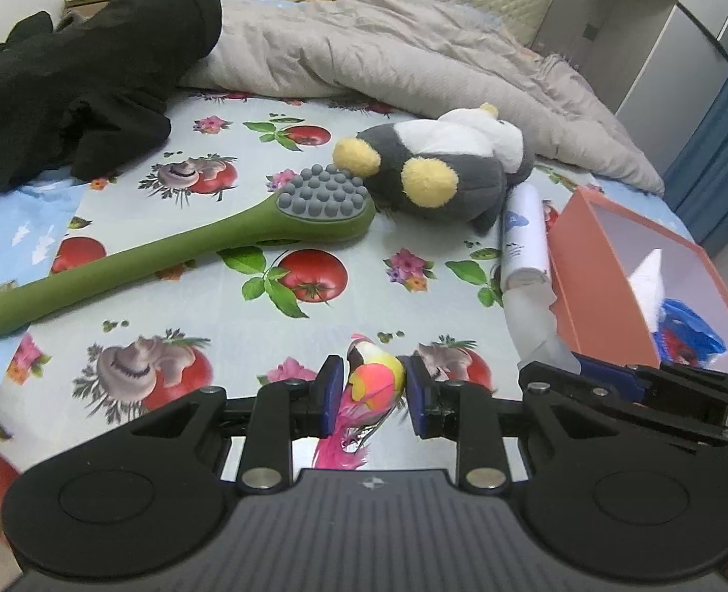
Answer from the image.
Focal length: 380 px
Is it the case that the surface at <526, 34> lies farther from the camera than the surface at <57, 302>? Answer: Yes
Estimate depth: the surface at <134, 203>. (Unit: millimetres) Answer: Approx. 368 mm
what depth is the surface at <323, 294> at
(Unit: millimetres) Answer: Approx. 361 mm
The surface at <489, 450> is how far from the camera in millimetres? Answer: Approx. 69 mm
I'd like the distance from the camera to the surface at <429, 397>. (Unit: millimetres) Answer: Approx. 109 mm
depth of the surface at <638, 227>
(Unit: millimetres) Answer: Approx. 430 mm
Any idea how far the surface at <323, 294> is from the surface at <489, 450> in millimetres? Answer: Approx. 300 mm
